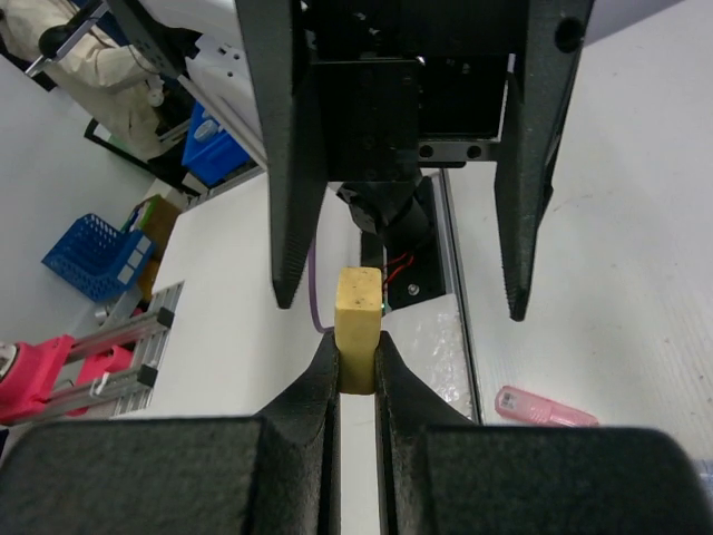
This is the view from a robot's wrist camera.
The distance from the camera to pixel column 221, row 69 is 0.37 meters.
From the camera's viewpoint, the closer of pixel column 168, row 192 and the tan eraser seen at column 359, row 318 is the tan eraser seen at column 359, row 318.
Along the optical axis, pixel column 117, row 191 lies beyond pixel column 619, row 175 by 1.92 meters.
